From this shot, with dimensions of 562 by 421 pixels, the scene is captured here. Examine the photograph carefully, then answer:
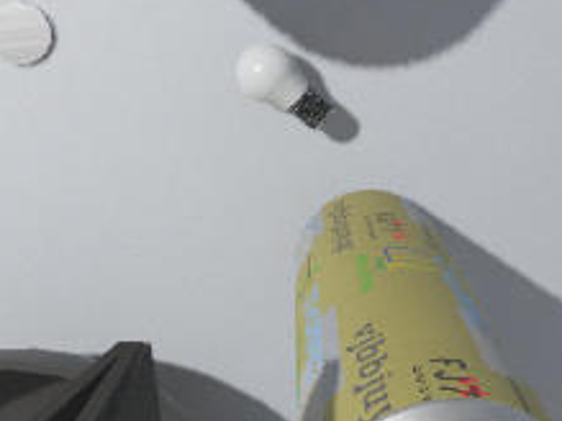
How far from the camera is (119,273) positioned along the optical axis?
0.248m

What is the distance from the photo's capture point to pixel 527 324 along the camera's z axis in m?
0.252

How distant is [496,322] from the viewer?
9.90 inches

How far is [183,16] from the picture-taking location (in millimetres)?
218

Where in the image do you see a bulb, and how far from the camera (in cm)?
(281, 83), 20.6 cm

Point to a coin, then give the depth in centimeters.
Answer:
(19, 32), 21.9 centimeters

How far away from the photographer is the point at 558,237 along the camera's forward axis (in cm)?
24.0

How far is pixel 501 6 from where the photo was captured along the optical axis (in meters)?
0.213
